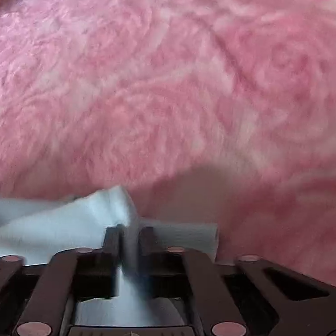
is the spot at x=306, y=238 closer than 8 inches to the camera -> yes
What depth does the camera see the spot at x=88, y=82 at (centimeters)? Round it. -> Its depth is about 30 centimeters.
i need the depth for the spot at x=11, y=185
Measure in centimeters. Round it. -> Approximately 26 centimeters.
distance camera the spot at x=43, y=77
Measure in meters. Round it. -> Approximately 0.34 meters.
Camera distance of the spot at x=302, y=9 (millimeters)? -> About 243 millimeters from the camera.
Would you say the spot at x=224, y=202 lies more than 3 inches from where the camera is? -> yes
